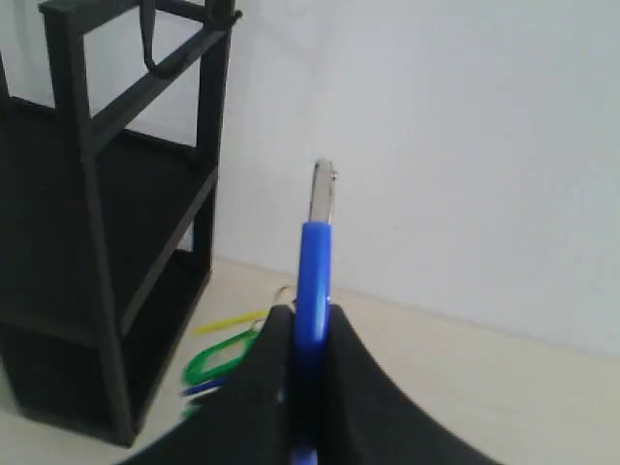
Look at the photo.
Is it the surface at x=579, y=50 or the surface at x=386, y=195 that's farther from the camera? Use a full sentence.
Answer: Comparing the surface at x=386, y=195 and the surface at x=579, y=50, the more distant object is the surface at x=386, y=195.
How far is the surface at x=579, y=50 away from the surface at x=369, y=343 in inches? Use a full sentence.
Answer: The segment joining the surface at x=579, y=50 and the surface at x=369, y=343 has a length of 14.4 inches.
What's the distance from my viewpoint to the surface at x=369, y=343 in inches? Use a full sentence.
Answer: Relative to the camera, the surface at x=369, y=343 sits at a depth of 22.3 inches.
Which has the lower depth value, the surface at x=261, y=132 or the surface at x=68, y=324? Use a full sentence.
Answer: Out of the surface at x=261, y=132 and the surface at x=68, y=324, closest to the camera is the surface at x=68, y=324.
